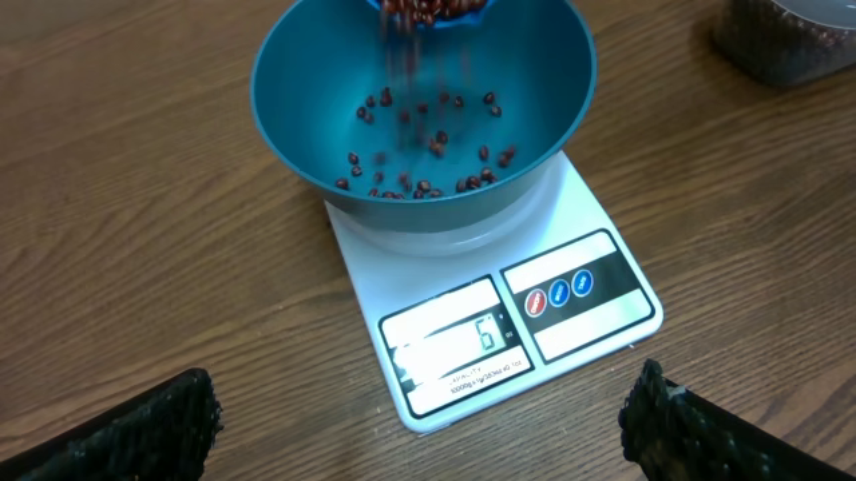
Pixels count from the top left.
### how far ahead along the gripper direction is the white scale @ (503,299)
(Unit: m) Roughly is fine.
It's 0.13 meters.

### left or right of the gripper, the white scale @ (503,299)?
Right for the white scale @ (503,299).

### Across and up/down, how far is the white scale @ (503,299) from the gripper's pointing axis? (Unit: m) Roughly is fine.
Move the gripper 0.04 meters to the right and 0.06 meters down.

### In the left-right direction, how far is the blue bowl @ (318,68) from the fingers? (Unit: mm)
Around 66 millimeters to the left.

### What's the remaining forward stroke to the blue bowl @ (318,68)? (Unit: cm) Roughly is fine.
Looks like 21 centimeters.

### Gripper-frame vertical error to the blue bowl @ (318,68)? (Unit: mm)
The up/down offset of the blue bowl @ (318,68) from the tool axis, in the gripper's frame, is 51 millimeters up.

